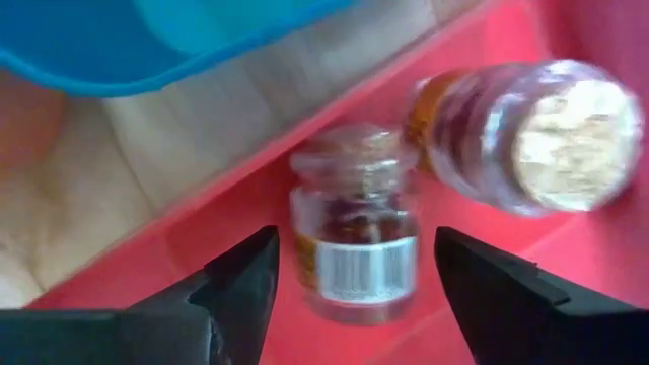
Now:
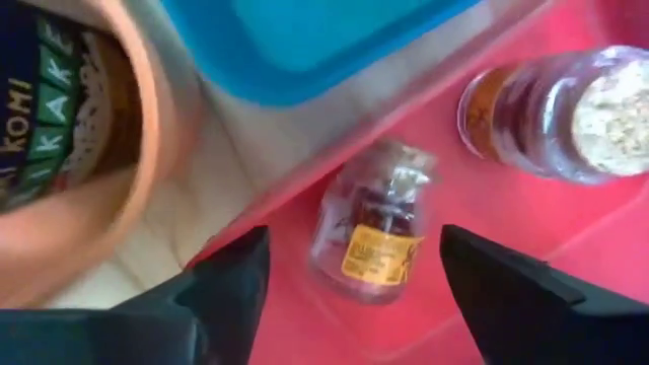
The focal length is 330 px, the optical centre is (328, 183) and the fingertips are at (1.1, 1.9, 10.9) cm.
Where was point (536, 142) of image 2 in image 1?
[477, 167]
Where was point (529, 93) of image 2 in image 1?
[470, 109]
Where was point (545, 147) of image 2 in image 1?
[485, 173]
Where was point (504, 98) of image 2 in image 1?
[443, 113]
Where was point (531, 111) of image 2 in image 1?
[472, 130]
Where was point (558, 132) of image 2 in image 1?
[500, 157]
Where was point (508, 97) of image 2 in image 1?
[447, 112]
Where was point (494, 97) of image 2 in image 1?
[433, 109]
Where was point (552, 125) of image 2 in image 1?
[494, 148]
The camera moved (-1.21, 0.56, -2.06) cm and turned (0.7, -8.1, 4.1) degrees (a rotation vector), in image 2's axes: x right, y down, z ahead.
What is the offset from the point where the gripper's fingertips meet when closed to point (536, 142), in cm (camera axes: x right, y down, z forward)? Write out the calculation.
Match in image 1: (477, 167)
Lens distortion: small
Corrected for the turn = (477, 167) rotated by (-0.7, 8.1, -4.1) degrees = (536, 157)
Shift in y = 157 - 142 = 15 px
Pixels from centre = 157 - 183 = -26 px
Depth = (focal length × move down - pixels from centre × move ahead) / shift = (330 × 0.56 - (-26) × (-2.06)) / 15 = (184.8 - 53.56) / 15 = 131.24 / 15 = 8.7 cm
Right of the camera = (x - centre x) × depth / focal length = (536 - 328) × 8.7 / 330 = 5.5 cm
Down from the camera = (y - centre y) × depth / focal length = (142 - 183) × 8.7 / 330 = -1.1 cm
From the fingertips = (right, down, depth) - fingertips = (5.5, -1.1, 8.7) - (1.1, 1.9, 10.9) = (4.4, -3.0, -2.2) cm
Between the fingers? no
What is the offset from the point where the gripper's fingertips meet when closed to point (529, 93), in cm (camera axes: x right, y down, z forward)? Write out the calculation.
Match in image 1: (470, 109)
Lens distortion: small
Corrected for the turn = (470, 109) rotated by (-0.7, 8.1, -4.1) degrees = (523, 95)
Shift in x = 523 - 529 = -6 px, too small to triangulate
Estimated depth ≈ 9.9 cm
Right of the camera = (x - centre x) × depth / focal length = (529 - 328) × 9.9 / 330 = 6.0 cm
Down from the camera = (y - centre y) × depth / focal length = (93 - 183) × 9.9 / 330 = -2.7 cm
From the fingertips = (right, down, depth) - fingertips = (6.0, -2.7, 9.9) - (1.1, 1.9, 10.9) = (4.9, -4.6, -1.0) cm
Between the fingers? no
